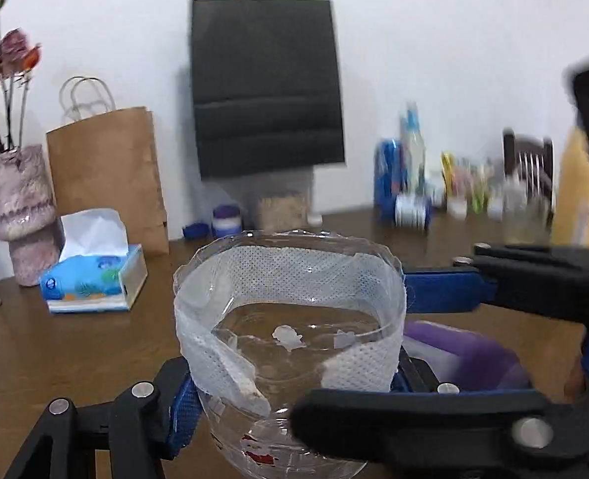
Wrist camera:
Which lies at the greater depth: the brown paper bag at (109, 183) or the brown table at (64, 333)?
The brown paper bag
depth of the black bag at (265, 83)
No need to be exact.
45 centimeters
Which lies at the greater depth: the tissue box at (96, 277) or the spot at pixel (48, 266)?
The spot at pixel (48, 266)
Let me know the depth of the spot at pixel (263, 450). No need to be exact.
7 centimeters
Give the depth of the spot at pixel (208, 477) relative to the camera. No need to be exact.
15 centimeters
